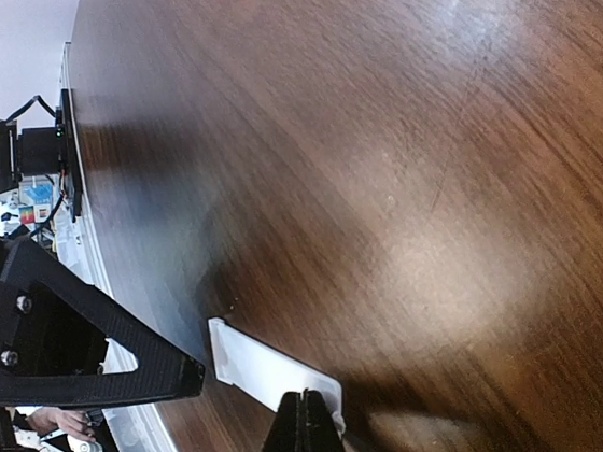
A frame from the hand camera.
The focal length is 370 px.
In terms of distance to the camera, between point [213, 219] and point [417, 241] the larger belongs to point [213, 219].
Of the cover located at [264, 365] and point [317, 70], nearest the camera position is point [317, 70].
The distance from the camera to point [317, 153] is 8.4 centimetres.
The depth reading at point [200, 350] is 15.2 centimetres.
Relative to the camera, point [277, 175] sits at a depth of 9.6 centimetres.
